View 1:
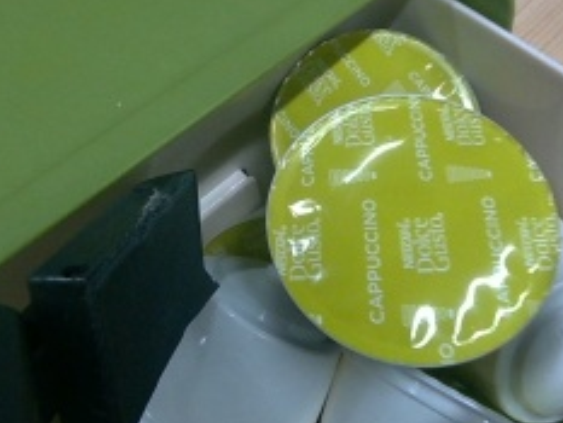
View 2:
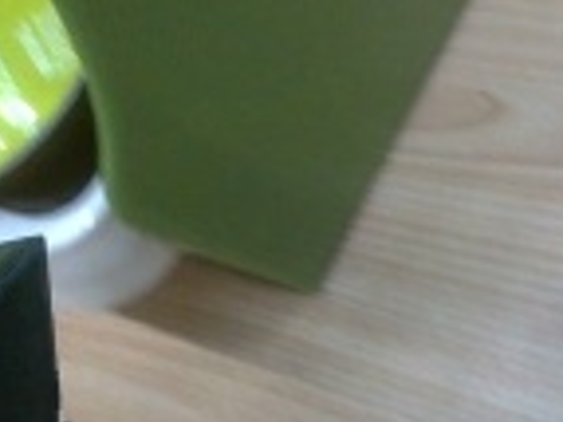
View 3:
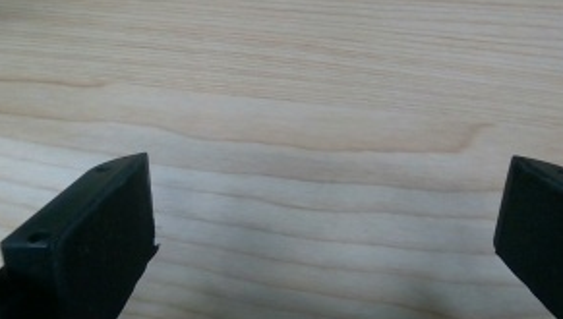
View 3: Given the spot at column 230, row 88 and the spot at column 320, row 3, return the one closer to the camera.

The spot at column 230, row 88.

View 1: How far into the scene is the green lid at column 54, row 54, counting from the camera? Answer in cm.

Approximately 10.9 cm.

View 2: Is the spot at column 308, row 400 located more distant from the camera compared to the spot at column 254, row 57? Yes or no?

Yes.

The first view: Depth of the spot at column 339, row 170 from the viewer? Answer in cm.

Approximately 9.8 cm.

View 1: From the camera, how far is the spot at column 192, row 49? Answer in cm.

Approximately 10.6 cm.

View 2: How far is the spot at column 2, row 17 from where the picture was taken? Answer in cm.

Approximately 12.7 cm.

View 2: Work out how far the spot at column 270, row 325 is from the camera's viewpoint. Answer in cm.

Approximately 17.9 cm.

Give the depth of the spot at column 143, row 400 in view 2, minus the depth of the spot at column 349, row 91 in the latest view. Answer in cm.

2.6 cm.

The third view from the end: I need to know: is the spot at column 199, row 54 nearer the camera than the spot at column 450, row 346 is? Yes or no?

No.

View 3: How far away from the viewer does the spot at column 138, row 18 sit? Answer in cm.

Approximately 16.9 cm.

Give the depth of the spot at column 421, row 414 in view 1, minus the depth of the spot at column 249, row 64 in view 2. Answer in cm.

-4.3 cm.

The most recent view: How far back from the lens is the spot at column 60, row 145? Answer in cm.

Approximately 13.8 cm.

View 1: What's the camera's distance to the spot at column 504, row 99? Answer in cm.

Approximately 12.4 cm.

